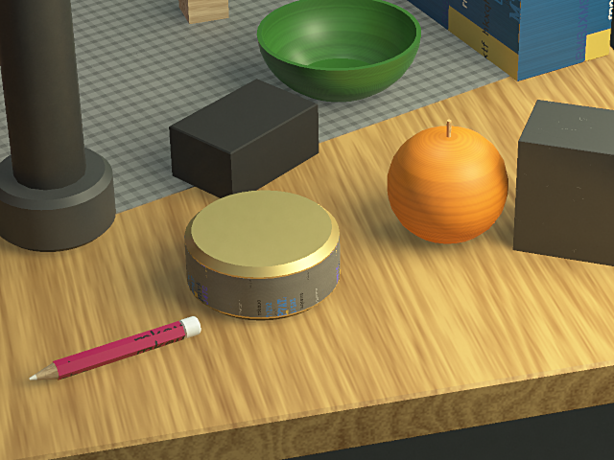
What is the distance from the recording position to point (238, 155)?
1.114m

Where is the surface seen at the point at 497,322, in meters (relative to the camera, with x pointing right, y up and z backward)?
(0.102, -0.050, -1.026)

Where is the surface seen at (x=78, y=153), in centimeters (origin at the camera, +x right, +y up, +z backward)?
(-12.9, 4.3, -108.0)

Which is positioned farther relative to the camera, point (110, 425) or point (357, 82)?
point (357, 82)

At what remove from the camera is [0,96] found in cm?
124.4

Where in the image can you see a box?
(244, 139)

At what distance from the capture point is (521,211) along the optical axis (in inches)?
42.04

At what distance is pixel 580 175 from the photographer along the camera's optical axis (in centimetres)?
104.3

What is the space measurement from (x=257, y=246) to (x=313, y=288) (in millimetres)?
38

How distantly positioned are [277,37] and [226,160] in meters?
0.169

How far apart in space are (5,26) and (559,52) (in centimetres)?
39.9

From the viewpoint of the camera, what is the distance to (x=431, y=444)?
6.636ft

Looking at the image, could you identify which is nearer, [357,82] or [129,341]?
[129,341]

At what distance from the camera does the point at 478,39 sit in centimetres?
127.8

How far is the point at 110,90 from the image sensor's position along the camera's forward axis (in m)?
1.248

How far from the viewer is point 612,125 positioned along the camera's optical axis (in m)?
1.056

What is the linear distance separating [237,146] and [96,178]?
0.086 m

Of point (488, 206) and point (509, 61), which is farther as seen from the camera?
point (509, 61)

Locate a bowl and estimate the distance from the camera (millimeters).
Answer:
(339, 46), 1274 millimeters
